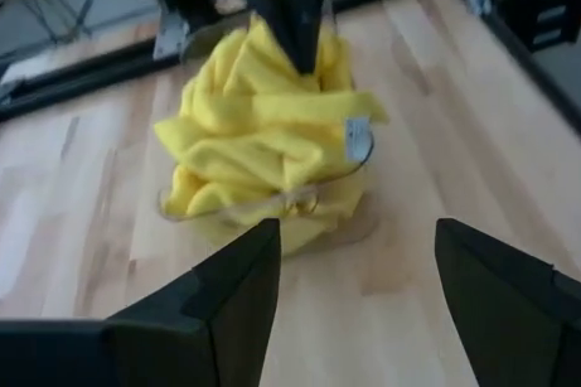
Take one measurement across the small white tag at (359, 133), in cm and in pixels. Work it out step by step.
True size: about 3.2 cm
Opposite edges: (359, 117), (359, 161)
Size in the image = 161 - 117 = 44 px
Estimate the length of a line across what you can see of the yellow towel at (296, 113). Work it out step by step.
True size: about 19.0 cm
Opposite edges: (205, 232), (347, 48)
Size in the image = sqrt((347 - 205)^2 + (232 - 48)^2) = 232 px
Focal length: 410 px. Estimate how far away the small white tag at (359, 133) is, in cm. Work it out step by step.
Distance from the camera = focal length * true size / size in the image = 410 * 3.2 / 44 = 29.8 cm
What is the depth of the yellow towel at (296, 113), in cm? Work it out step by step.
Distance from the camera = focal length * true size / size in the image = 410 * 19.0 / 232 = 33.6 cm
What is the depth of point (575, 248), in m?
0.312
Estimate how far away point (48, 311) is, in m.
0.391
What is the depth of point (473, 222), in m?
0.345
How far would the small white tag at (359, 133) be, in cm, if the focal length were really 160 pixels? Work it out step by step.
Distance from the camera = focal length * true size / size in the image = 160 * 3.2 / 44 = 11.6 cm
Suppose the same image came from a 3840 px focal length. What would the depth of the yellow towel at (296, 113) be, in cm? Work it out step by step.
Distance from the camera = focal length * true size / size in the image = 3840 * 19.0 / 232 = 314.5 cm
